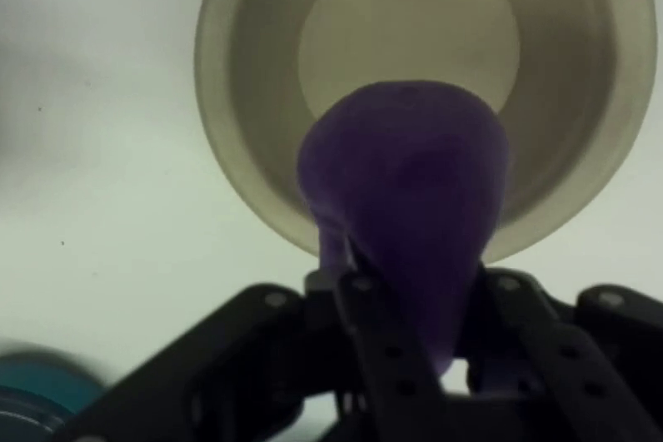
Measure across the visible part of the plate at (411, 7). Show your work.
True span ≈ 16.0 cm
Edges: (196, 71), (654, 71)
Span in pixels = 654 − 196 = 458 px
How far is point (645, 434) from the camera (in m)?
0.078
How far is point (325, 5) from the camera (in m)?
0.242
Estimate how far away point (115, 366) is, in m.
0.318
